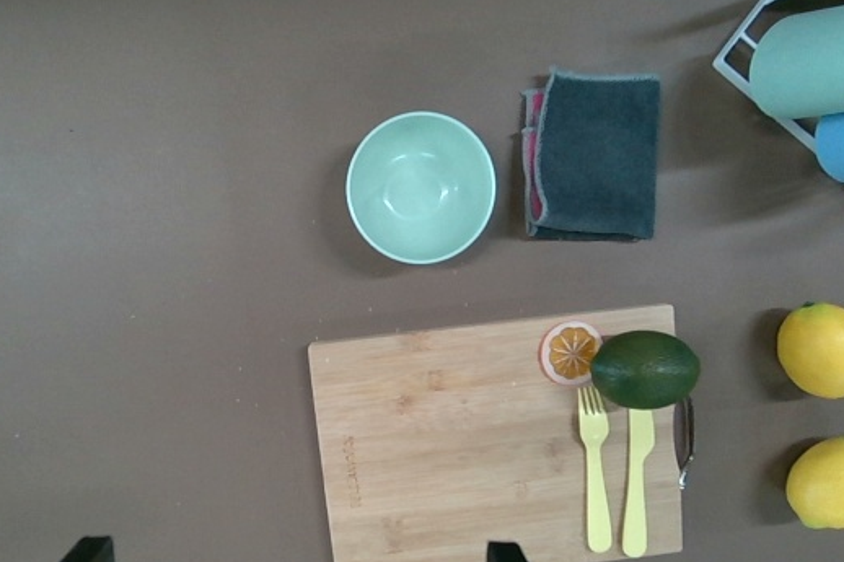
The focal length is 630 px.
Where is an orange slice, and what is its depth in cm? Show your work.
Pixel: (569, 344)
Endpoints: (558, 381), (578, 321)
Span in pixels = √((578 − 558)² + (381 − 321)²) = 63 px
Real span ≈ 5.6 cm
Distance from the camera = focal length × real span / span in pixels = 630 × 5.6 / 63 = 56.0 cm
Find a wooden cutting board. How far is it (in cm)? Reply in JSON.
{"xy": [450, 445], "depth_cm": 57.2}
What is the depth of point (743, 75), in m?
0.541
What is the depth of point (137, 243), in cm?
55.9
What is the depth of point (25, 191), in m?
0.552
